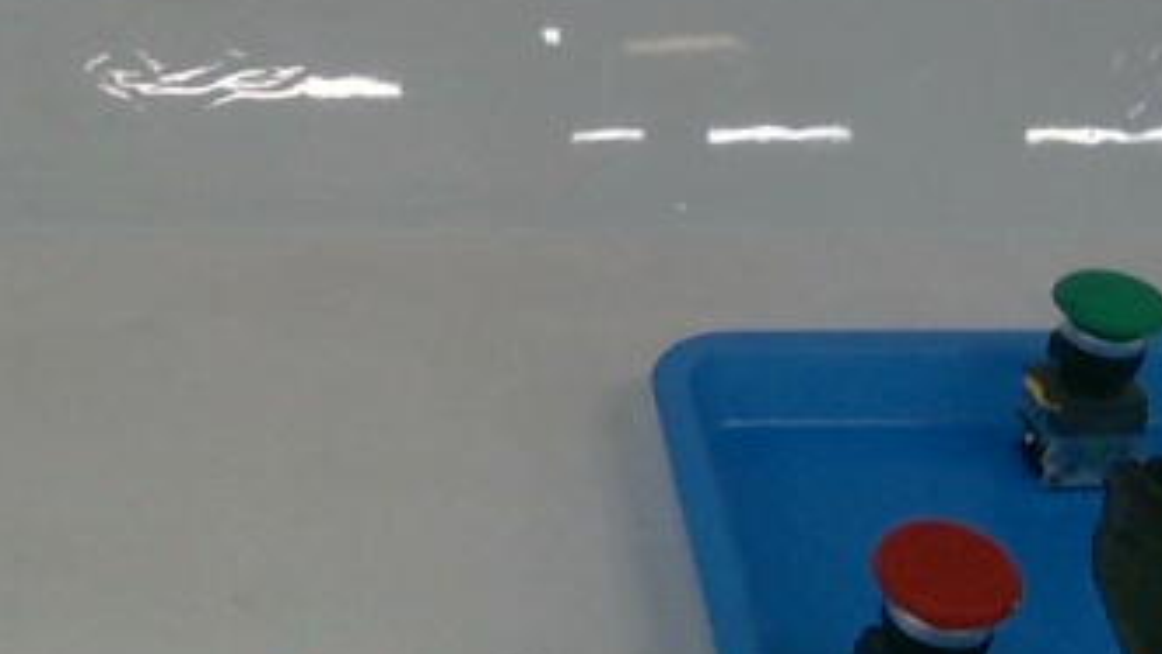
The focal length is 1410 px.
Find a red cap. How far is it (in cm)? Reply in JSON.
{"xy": [950, 575], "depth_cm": 37.4}
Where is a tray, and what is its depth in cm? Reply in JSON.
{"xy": [810, 442], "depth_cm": 53.9}
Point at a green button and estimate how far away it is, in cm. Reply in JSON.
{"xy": [1104, 302], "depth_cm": 48.9}
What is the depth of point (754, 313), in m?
0.626
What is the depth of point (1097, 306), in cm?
48.8
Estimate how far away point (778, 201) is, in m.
0.702
